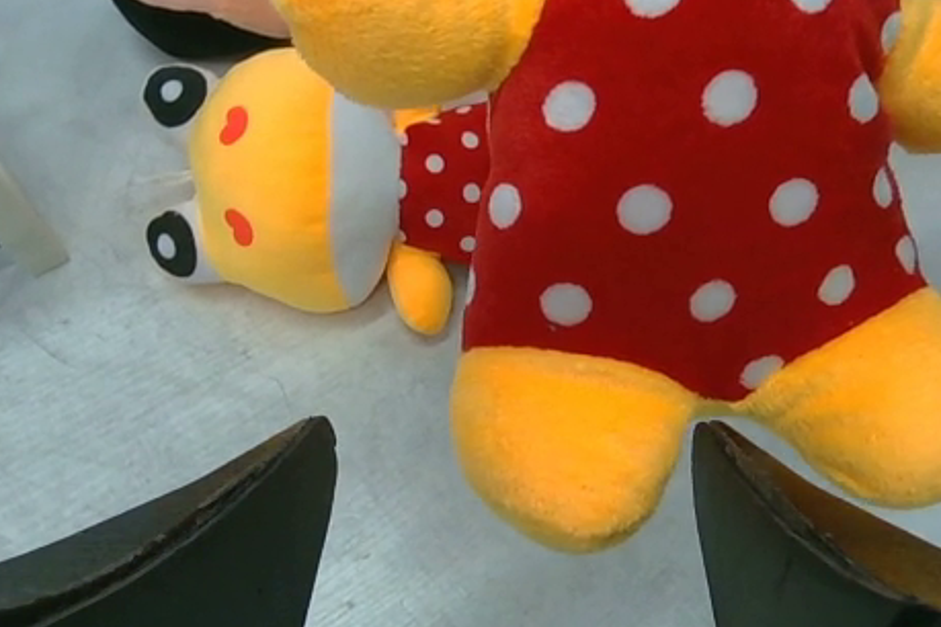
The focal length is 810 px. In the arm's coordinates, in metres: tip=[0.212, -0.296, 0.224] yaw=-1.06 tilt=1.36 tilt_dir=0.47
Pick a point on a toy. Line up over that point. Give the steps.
Toy: at (696, 42)
Spot straight below the gripper: (516, 435)
Error right in the image ≈ 0.019 m
Error up in the image ≈ 0.042 m
Image right, in the arm's axes = (cos(yaw), sin(yaw)) = (cos(-1.06), sin(-1.06)) = (0.489, -0.872)
Image up, in the arm's axes = (-sin(yaw), cos(yaw)) = (0.872, 0.489)
Move = error right * image right + error up * image up = 0.019 * (0.489, -0.872) + 0.042 * (0.872, 0.489) = (0.046, 0.004) m
Target = tip + move = (0.212, -0.296) + (0.046, 0.004) = (0.258, -0.292) m
Length of the move = sqrt(0.046^2 + 0.004^2) = 0.046 m
Lined up to begin with (within 0.02 m)? 0.046 >= 0.02, so no
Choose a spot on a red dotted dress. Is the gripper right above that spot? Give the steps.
Red dotted dress: at (691, 220)
Spot straight below the gripper: (516, 435)
Error right in the image ≈ 0.023 m
Error up in the image ≈ 0.024 m
Image right, in the arm's axes = (cos(yaw), sin(yaw)) = (cos(-1.06), sin(-1.06)) = (0.489, -0.872)
Image up, in the arm's axes = (-sin(yaw), cos(yaw)) = (0.872, 0.489)
Move = error right * image right + error up * image up = 0.023 * (0.489, -0.872) + 0.024 * (0.872, 0.489) = (0.032, -0.008) m
Target = tip + move = (0.212, -0.296) + (0.032, -0.008) = (0.244, -0.304) m
Length of the move = sqrt(0.032^2 + (-0.008)^2) = 0.033 m
Lined up (within 0.02 m)? 0.033 >= 0.02, so no
